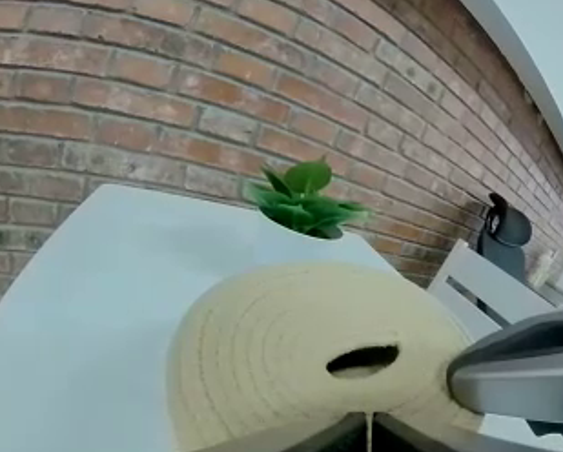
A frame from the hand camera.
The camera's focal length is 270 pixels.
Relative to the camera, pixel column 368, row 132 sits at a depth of 67.3 cm.
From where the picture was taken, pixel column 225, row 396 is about 11.4 cm away.
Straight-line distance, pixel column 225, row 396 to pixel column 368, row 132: 68.8 cm.
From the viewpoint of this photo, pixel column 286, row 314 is 15.7 cm away.
